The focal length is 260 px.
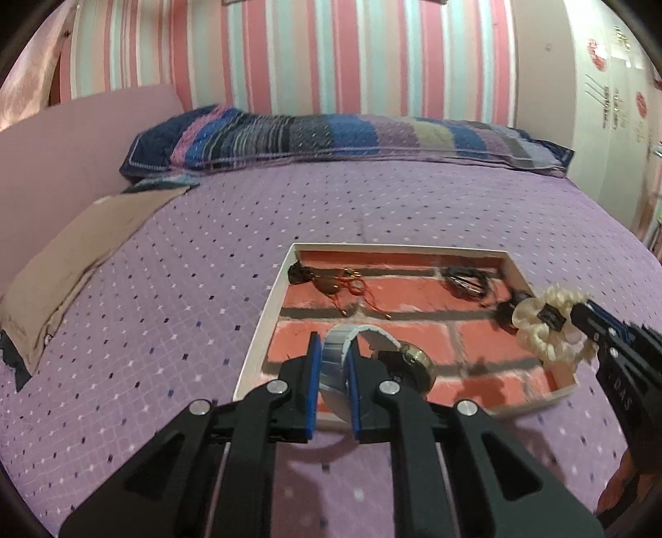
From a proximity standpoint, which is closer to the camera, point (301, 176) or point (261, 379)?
point (261, 379)

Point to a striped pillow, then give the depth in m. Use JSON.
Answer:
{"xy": [331, 141], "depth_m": 0.854}

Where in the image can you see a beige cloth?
(70, 253)

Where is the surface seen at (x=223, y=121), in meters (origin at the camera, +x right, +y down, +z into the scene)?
(-0.552, -0.770, 1.058)

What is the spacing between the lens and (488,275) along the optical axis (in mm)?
336

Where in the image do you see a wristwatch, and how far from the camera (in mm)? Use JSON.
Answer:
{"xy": [408, 360], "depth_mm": 123}

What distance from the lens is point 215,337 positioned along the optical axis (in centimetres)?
27.1

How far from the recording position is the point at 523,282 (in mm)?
279

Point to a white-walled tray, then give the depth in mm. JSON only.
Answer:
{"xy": [265, 327], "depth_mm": 258}

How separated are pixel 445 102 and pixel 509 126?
549 millimetres

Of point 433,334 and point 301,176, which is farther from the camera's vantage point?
point 301,176

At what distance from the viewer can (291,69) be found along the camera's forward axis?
3.751ft

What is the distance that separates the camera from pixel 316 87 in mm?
1225

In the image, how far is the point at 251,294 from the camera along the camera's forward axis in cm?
33.4

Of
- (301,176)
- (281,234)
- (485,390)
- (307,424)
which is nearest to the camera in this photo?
(307,424)

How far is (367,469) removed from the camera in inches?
6.19

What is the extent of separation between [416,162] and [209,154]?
0.80 metres

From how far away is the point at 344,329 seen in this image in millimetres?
123

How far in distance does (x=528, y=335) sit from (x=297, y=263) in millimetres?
285

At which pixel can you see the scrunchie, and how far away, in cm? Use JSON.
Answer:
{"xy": [542, 327], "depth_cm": 13.9}

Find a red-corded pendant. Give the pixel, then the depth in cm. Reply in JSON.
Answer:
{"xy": [344, 286], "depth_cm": 33.6}

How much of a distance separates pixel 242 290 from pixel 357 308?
0.523 ft

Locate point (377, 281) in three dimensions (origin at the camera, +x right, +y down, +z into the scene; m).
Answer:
(0.063, 0.013, 0.342)
